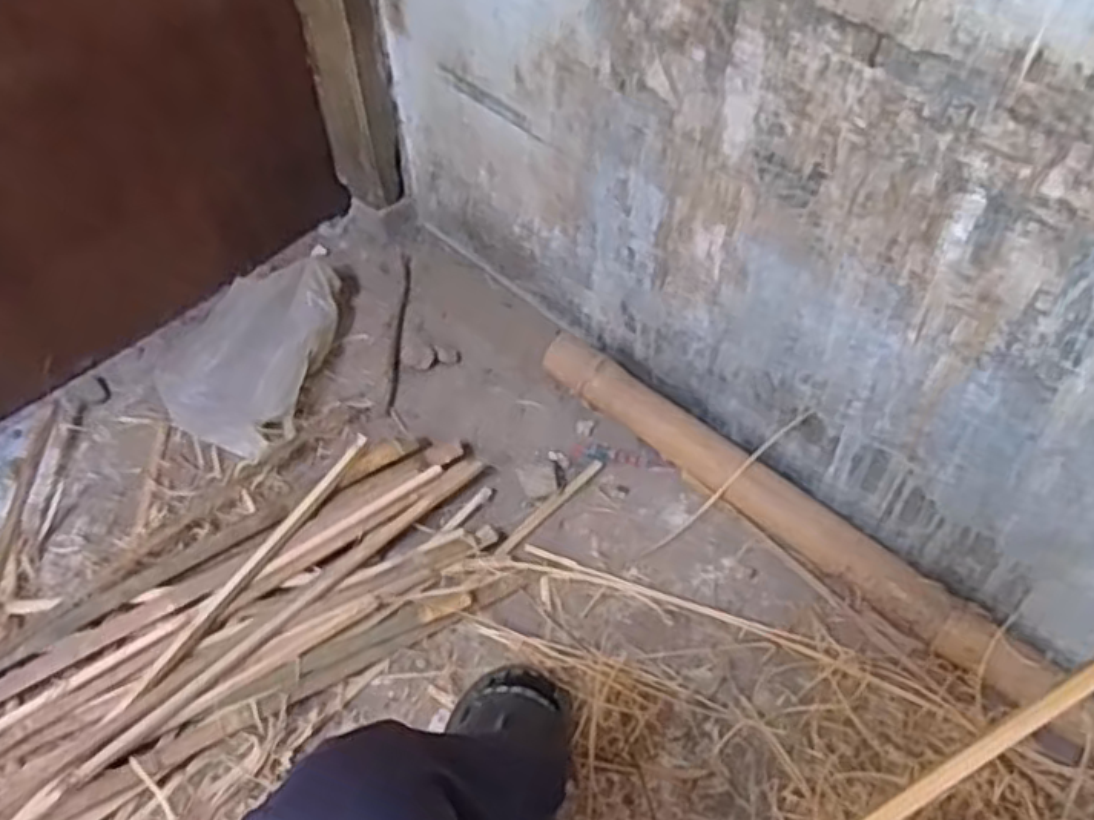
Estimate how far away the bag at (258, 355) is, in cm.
133.7
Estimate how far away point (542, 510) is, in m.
1.208
